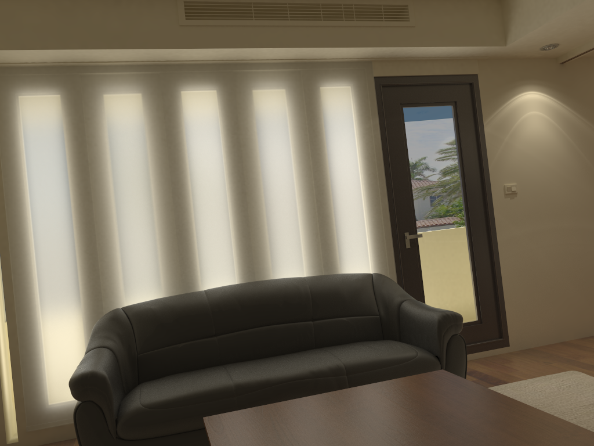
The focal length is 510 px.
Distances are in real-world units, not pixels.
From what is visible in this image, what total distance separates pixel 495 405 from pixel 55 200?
9.97 ft

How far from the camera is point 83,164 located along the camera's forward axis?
3.64 metres

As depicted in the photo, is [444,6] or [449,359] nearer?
[449,359]

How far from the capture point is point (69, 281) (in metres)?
3.57

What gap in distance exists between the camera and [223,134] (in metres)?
3.92

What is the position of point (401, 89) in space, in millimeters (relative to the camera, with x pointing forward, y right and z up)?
(4381, 887, 1139)

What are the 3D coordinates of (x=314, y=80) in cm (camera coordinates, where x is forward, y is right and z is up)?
(413, 14, 114)

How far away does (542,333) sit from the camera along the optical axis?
4611 mm

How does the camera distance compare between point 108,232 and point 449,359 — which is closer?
point 449,359

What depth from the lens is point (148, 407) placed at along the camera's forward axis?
2.71 meters

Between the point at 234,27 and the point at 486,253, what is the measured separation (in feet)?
9.25

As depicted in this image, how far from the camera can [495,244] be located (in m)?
4.53

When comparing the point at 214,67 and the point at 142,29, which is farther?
the point at 214,67

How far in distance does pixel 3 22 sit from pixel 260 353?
106 inches

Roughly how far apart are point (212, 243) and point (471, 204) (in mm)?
2285

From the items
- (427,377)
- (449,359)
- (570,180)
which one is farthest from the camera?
(570,180)

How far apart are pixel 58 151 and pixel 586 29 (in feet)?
13.6

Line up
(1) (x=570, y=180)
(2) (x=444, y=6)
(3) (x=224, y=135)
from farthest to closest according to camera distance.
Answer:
(1) (x=570, y=180)
(2) (x=444, y=6)
(3) (x=224, y=135)

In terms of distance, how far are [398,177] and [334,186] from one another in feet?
1.97

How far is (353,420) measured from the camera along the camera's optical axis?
6.63 feet

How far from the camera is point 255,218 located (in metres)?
3.95

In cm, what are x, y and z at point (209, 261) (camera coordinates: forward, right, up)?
(384, -65, -28)

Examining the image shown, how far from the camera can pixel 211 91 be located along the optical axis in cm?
390
